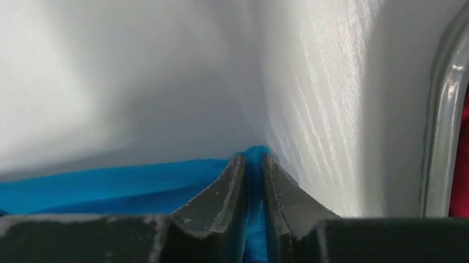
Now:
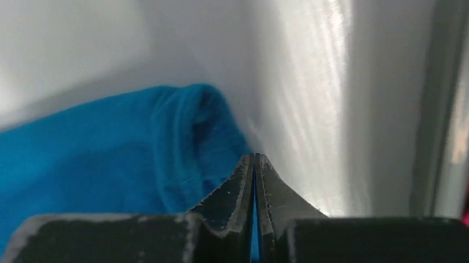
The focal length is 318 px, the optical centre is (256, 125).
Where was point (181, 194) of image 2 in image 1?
hidden
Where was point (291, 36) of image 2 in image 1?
[316, 81]
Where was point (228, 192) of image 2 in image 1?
on the gripper
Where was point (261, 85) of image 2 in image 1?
[291, 119]
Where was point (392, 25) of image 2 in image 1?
[400, 74]
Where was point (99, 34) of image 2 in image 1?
[165, 77]
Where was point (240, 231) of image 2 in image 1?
on the gripper
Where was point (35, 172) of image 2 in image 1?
[107, 182]
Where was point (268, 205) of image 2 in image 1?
on the gripper
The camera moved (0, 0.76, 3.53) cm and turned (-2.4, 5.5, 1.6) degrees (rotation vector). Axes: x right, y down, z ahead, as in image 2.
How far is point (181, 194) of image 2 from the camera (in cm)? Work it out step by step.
Same point in image 1: hidden, so can't triangulate
Depth ≈ 16.4 cm
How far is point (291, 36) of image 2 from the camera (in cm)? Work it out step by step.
Same point in image 1: (316, 81)
Lens distortion: small
Without the rotation = (316, 81) rotated by (2.4, -5.5, -1.6) degrees = (284, 67)
Shift in y = 67 - 36 = 31 px
Pixels from centre = 67 - 125 = -58 px
Depth = (focal length * move down - pixels from centre * move ahead) / shift = (318 * 0.76 - (-58) * 3.53) / 31 = (241.68 - (-204.74)) / 31 = 446.42 / 31 = 14.4 cm
